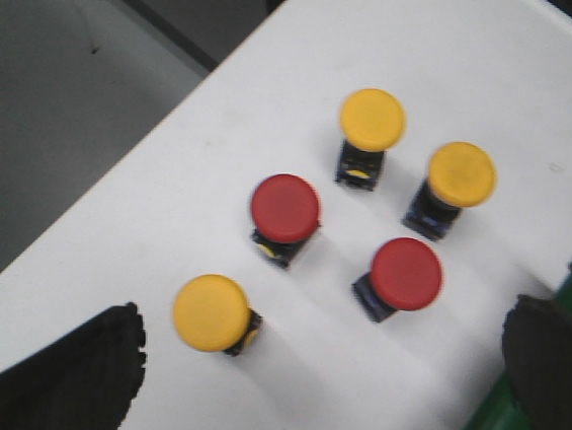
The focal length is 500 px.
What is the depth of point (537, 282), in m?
0.337
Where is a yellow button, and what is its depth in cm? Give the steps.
Location: (372, 116)
Edges: (340, 120), (404, 120)
Apparent span = 404 - 340 = 64 px
True span ≈ 3.6 cm
Depth = focal length · true span / apparent span = 500 · 3.6 / 64 = 28.1 cm
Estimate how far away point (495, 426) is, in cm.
24.5
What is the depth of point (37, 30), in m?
1.236
